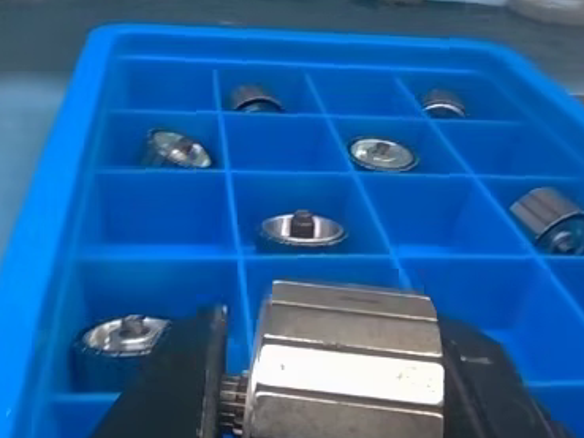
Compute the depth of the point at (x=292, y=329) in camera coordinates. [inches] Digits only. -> 3.3
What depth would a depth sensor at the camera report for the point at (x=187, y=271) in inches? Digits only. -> 7.6
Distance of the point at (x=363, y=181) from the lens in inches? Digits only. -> 9.8
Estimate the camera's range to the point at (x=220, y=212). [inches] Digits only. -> 9.6
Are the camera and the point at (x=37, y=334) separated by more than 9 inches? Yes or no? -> no
